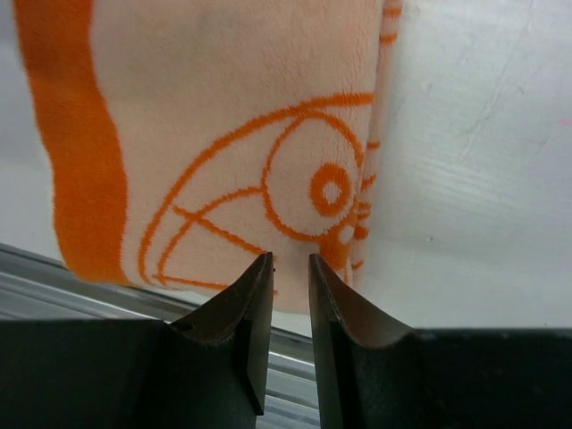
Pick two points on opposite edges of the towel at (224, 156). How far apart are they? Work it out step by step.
Physical span ≈ 17.5 cm
Opposite edges: (48, 156), (376, 156)
Span in the image = 376 - 48 = 328 px
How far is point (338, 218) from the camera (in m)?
0.164
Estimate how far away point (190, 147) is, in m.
0.171
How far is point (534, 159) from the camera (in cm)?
16.5
